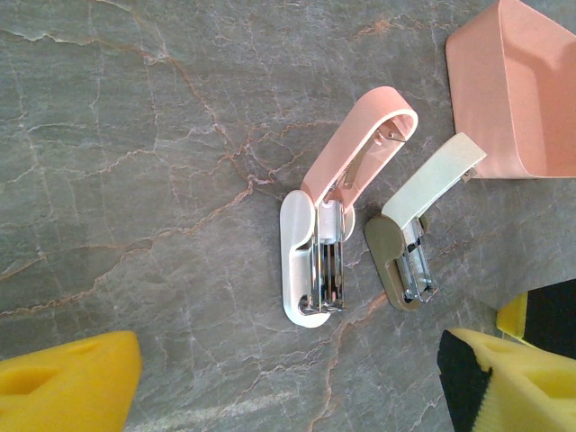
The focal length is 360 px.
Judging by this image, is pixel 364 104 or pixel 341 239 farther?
pixel 341 239

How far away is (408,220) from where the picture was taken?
7.18 inches

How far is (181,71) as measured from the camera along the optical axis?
155 mm

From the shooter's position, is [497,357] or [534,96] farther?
[534,96]

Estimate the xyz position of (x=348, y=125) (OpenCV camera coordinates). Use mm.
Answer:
(26, -36, 140)

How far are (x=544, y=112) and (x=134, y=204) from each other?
41.4 centimetres

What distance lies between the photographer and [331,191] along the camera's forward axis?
0.163 m

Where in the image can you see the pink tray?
(513, 99)

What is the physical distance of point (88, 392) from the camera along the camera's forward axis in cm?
7.3

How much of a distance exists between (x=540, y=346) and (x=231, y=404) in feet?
0.695

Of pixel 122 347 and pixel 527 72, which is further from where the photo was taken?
pixel 527 72

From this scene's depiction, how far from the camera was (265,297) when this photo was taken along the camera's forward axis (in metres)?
0.169

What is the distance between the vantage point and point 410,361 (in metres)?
0.222

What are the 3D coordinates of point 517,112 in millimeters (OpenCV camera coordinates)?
(227, -101, 339)

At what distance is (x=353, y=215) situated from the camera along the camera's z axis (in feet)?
0.554

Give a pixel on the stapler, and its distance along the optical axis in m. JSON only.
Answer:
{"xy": [310, 261], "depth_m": 0.167}

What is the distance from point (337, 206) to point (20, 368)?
0.131 m

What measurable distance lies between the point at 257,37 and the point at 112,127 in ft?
0.291

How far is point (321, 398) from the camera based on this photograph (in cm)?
18.1
